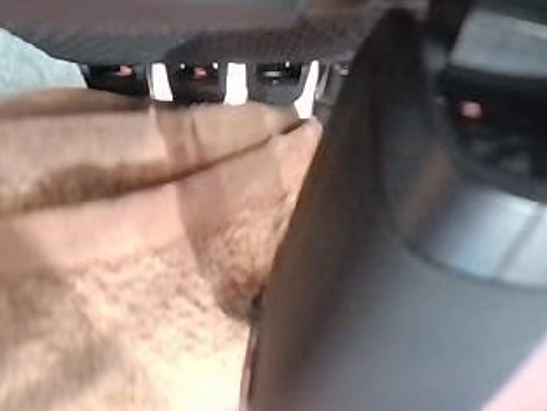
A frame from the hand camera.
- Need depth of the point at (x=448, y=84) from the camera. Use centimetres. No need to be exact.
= 6
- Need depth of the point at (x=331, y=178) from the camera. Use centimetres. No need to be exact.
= 8
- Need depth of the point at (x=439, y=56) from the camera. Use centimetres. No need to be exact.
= 6
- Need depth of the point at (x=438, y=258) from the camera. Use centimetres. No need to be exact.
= 6
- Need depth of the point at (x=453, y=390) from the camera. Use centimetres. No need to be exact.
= 8
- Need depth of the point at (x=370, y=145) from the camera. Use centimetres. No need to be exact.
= 7
